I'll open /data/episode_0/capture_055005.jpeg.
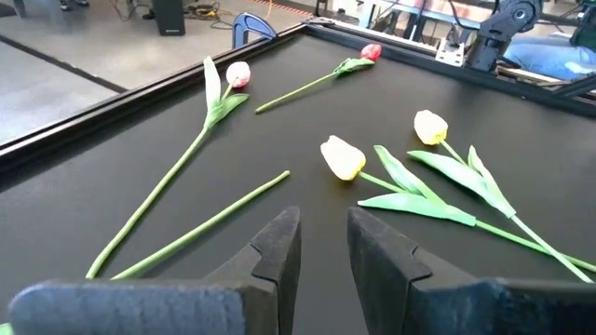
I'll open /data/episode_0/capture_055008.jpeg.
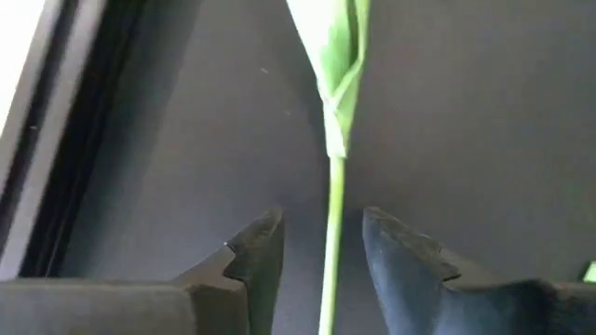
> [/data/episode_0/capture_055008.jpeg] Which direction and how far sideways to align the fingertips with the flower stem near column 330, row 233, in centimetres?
0.1 right
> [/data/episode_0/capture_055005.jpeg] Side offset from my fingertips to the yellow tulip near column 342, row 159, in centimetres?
2.9 right
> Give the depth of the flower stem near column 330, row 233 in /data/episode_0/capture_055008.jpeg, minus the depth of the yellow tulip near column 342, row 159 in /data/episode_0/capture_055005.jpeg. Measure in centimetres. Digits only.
-17.5
